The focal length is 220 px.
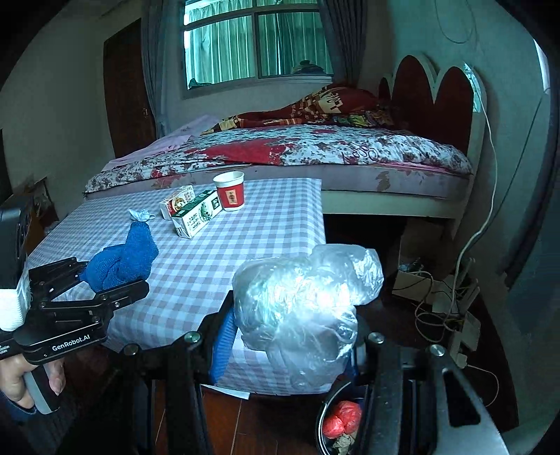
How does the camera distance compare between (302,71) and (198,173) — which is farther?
(302,71)

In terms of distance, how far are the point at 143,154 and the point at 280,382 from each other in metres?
1.247

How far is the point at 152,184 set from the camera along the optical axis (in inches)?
29.86

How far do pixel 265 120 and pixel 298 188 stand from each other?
1.151m

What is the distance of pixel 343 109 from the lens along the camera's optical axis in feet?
3.871

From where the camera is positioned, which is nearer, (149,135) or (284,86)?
(284,86)

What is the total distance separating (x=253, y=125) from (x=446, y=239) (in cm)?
135.1

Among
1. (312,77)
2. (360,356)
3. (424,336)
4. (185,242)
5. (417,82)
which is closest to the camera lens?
(360,356)

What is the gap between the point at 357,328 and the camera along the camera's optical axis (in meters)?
0.086

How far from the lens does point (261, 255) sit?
1.168 ft

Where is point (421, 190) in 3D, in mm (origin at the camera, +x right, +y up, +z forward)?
(534, 194, 687)

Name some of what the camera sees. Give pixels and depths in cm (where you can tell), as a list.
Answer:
- power strip (454,342): 49.0 cm
- crumpled clear plastic bag (301,301)
- bed (298,154): 67.8 cm
- black trash bin (341,424)

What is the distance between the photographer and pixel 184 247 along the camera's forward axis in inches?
15.71

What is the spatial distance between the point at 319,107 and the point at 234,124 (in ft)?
2.000

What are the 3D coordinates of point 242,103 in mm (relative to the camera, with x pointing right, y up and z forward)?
(-395, 1358, 1774)

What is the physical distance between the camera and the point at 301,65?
1.751m

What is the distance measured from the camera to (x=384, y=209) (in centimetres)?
76.4

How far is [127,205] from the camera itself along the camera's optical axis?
0.626 m
